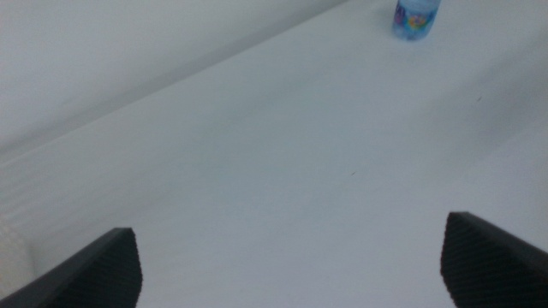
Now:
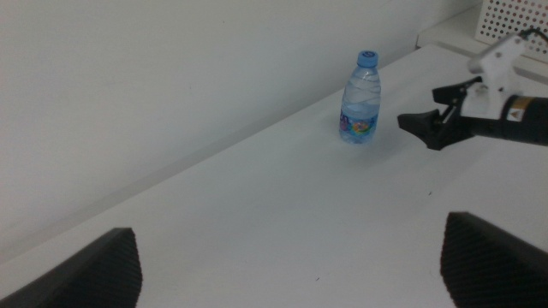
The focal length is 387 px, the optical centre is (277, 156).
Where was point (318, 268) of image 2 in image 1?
[358, 161]
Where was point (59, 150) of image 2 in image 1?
[109, 28]
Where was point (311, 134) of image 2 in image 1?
[361, 27]
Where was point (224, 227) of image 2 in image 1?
[268, 117]
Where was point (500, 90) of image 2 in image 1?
out of view
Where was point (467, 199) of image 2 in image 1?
[520, 105]
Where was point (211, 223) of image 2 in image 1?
[256, 112]
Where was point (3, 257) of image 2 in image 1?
[63, 131]
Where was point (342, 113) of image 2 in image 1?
[399, 3]
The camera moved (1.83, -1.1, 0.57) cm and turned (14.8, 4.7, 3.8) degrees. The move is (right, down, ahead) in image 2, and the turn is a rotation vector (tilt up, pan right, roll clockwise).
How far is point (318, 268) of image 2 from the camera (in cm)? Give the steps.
Match in image 1: (358, 161)
Lens distortion: small
With the camera's turn undone = (358, 161) rotated by (-14.8, -4.7, -3.8) degrees = (331, 258)
Parallax in x = 331 − 318 = 13 px
Pixels from centre = 331 − 277 = 54 px
Depth = (focal length × move right − pixels from centre × move ahead) / parallax = (387 × 1.83 − 54 × 0.57) / 13 = (708.21 − 30.78) / 13 = 677.43 / 13 = 52.1 cm
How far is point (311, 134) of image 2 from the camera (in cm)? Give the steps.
Match in image 1: (361, 27)
Lens distortion: small
With the camera's turn undone = (361, 27) rotated by (-14.8, -4.7, -3.8) degrees = (320, 129)
Parallax in x = 320 − 311 = 9 px, too small to triangulate
Depth ≈ 73.2 cm
